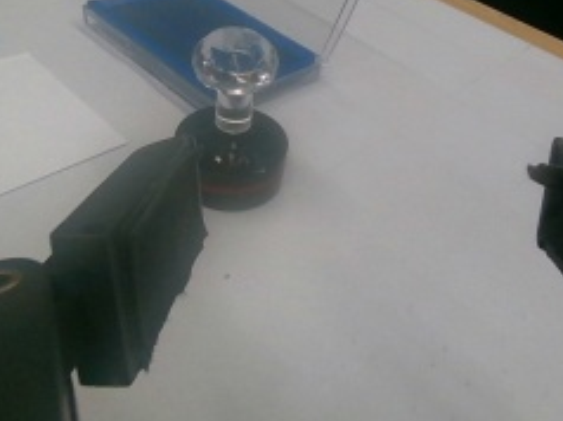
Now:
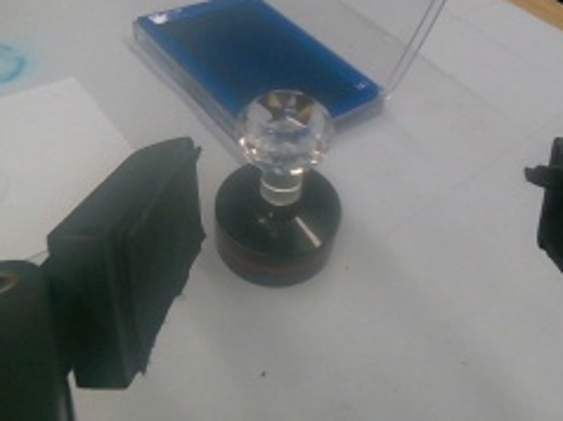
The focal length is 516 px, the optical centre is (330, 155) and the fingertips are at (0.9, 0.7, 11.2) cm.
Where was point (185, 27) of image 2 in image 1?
[134, 8]
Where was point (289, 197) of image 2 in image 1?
[241, 127]
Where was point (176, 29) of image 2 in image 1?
[125, 10]
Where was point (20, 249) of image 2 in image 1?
out of view
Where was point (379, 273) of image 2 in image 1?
[326, 198]
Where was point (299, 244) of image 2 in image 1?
[252, 171]
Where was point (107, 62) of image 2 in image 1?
[60, 41]
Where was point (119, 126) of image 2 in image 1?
[78, 93]
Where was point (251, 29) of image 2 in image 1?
[196, 10]
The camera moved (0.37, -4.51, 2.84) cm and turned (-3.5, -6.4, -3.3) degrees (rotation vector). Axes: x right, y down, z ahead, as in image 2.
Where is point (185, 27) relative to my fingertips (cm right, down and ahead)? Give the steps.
Match in image 1: (134, 8)
Lens distortion: small
Corrected for the turn = (134, 8) rotated by (3.5, 6.4, 3.3) degrees = (204, -30)
Disparity in y = -30 − 27 = -57 px
Pixels from centre = -30 − 155 = -185 px
Depth = (focal length × move down − pixels from centre × move ahead) / disparity = (516 × (-4.51) − (-185) × 2.84) / (-57) = (-2327.16 − (-525.4)) / (-57) = -1801.76 / (-57) = 31.6 cm
Right of the camera = (x − centre x) × depth / focal length = (185 − 330) × 31.6 / 516 = -8.9 cm
Down from the camera = (y − centre y) × depth / focal length = (27 − 155) × 31.6 / 516 = -7.8 cm
From the fingertips = (right, down, depth) − fingertips = (-8.9, -7.8, 31.6) − (0.9, 0.7, 11.2) = (-9.8, -8.5, 20.4) cm
Between the fingers? no
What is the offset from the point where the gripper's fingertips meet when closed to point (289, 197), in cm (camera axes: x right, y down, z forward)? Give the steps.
Match in image 1: (241, 127)
Lens distortion: small
Corrected for the turn = (241, 127) rotated by (3.5, 6.4, 3.3) degrees = (302, 92)
Disparity in y = 92 − 197 = -105 px
Pixels from centre = 92 − 155 = -63 px
Depth = (focal length × move down − pixels from centre × move ahead) / disparity = (516 × (-4.51) − (-63) × 2.84) / (-105) = (-2327.16 − (-178.92)) / (-105) = -2148.24 / (-105) = 20.5 cm
Right of the camera = (x − centre x) × depth / focal length = (289 − 330) × 20.5 / 516 = -1.6 cm
Down from the camera = (y − centre y) × depth / focal length = (197 − 155) × 20.5 / 516 = 1.7 cm
From the fingertips = (right, down, depth) − fingertips = (-1.6, 1.7, 20.5) − (0.9, 0.7, 11.2) = (-2.5, 1.0, 9.3) cm
Between the fingers? no
